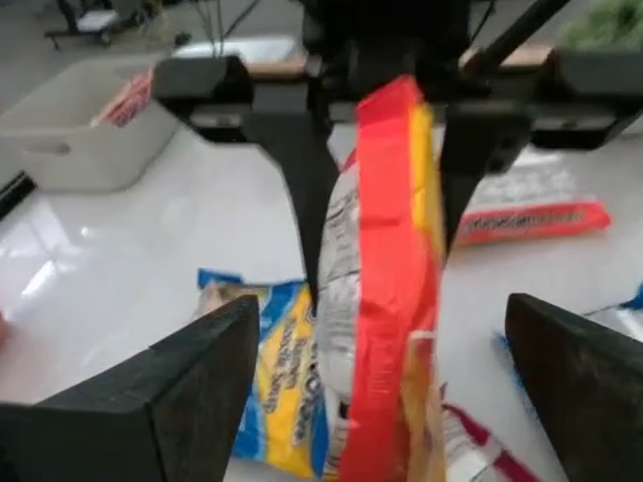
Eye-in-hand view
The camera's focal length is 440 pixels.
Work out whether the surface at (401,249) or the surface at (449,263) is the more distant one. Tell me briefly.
The surface at (449,263), it's more distant.

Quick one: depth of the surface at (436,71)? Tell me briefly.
Its depth is about 0.156 m.

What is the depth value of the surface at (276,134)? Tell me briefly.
Roughly 0.156 m.

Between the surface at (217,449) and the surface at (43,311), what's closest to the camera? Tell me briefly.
That would be the surface at (217,449).

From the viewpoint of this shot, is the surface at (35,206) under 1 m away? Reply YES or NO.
YES

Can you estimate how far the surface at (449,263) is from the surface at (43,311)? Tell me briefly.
Roughly 0.338 m in a straight line.

